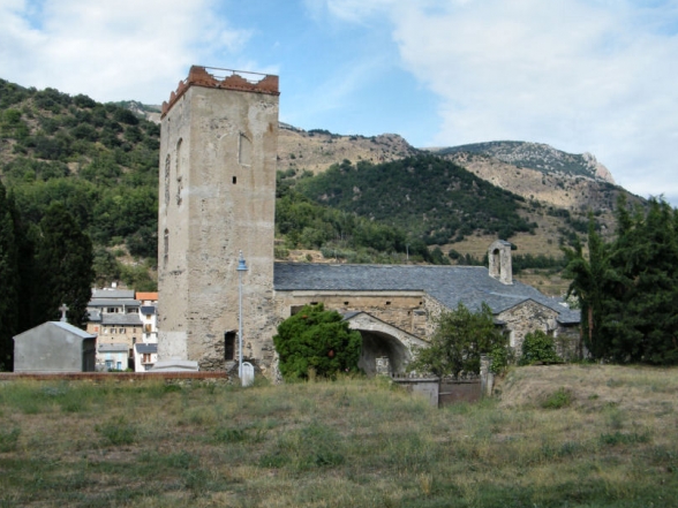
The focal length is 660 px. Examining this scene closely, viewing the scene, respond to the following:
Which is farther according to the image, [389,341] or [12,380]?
[389,341]

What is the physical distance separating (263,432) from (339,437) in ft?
4.63

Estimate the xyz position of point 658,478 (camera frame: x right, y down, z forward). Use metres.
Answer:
(3.78, 2.65, 7.80)

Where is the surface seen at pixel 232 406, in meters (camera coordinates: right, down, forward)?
(-2.35, 3.36, 14.60)

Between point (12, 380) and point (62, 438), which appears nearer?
point (62, 438)

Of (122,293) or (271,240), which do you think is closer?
(271,240)

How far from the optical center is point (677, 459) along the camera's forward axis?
8.72 metres

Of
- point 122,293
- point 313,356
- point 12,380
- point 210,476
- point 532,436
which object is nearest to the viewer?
point 210,476

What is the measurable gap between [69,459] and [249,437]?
2833 millimetres

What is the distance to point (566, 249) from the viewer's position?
25.7 m

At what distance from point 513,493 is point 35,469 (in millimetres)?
6014

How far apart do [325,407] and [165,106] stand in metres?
18.7

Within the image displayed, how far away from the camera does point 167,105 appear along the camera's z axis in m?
28.6

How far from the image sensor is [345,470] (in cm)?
866

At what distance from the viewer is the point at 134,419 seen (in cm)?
1269

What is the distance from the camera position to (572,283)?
2552 cm

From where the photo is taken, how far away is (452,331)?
22711mm

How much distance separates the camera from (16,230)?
2472 cm

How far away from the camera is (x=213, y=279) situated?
2522 centimetres

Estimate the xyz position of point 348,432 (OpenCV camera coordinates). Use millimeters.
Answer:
(170, 3090, 11437)

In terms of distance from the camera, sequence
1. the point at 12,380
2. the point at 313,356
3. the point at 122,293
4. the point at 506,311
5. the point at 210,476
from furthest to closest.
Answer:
the point at 122,293
the point at 506,311
the point at 313,356
the point at 12,380
the point at 210,476

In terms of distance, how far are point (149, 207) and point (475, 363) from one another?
47405 millimetres

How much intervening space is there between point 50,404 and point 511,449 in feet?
31.5
